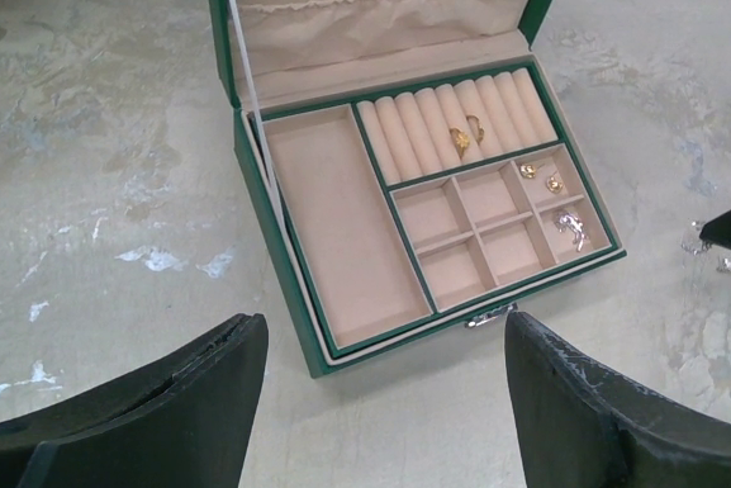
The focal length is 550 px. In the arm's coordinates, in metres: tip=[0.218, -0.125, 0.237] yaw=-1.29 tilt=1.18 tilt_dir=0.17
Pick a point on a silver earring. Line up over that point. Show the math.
Silver earring: pixel (569, 226)
Going straight down, the gripper lands at: (306, 382)
Gap right in the picture ≈ 0.177 m
Gap up in the picture ≈ 0.110 m
Picture right, in the arm's axes = (cos(yaw), sin(yaw)) = (cos(-1.29), sin(-1.29)) = (0.277, -0.961)
Picture up, in the arm's axes = (-sin(yaw), cos(yaw)) = (0.961, 0.277)
Move = gap right × picture right + gap up × picture up = 0.177 × (0.277, -0.961) + 0.110 × (0.961, 0.277) = (0.155, -0.140) m
New position = tip + move = (0.218, -0.125) + (0.155, -0.140) = (0.373, -0.265) m
Distance to move = √(0.155² + (-0.140)²) = 0.209 m
Lined up to begin with (within 0.02 m)? 0.209 ≥ 0.02, so no
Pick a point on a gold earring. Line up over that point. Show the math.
Gold earring: pixel (551, 183)
Going straight down, the gripper lands at: (306, 382)
Gap right in the picture ≈ 0.166 m
Gap up in the picture ≈ 0.143 m
Picture right, in the arm's axes = (cos(yaw), sin(yaw)) = (cos(-1.29), sin(-1.29)) = (0.277, -0.961)
Picture up, in the arm's axes = (-sin(yaw), cos(yaw)) = (0.961, 0.277)
Move = gap right × picture right + gap up × picture up = 0.166 × (0.277, -0.961) + 0.143 × (0.961, 0.277) = (0.183, -0.120) m
New position = tip + move = (0.218, -0.125) + (0.183, -0.120) = (0.401, -0.245) m
Distance to move = √(0.183² + (-0.120)²) = 0.219 m
Lined up to begin with (within 0.02 m)? 0.219 ≥ 0.02, so no
